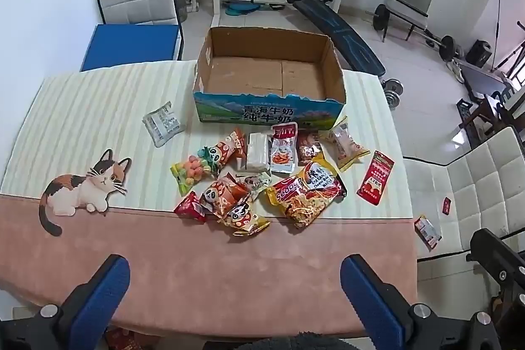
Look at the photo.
If a laser pointer's dot moved from the red sachet at pixel column 376, row 178 to the grey packet at pixel column 164, row 123 on a screen displaying this picture, would it travel left or right?
Answer:
left
If the image is split into two equal columns numbered 0 and 1 from the right, which holds the grey packet at pixel column 164, row 123, column 0 or column 1?
Answer:
column 1
In the camera image, is it false that the red sachet at pixel column 376, row 178 isn't on the snacks at pixel column 257, row 181's right?
Answer:
yes
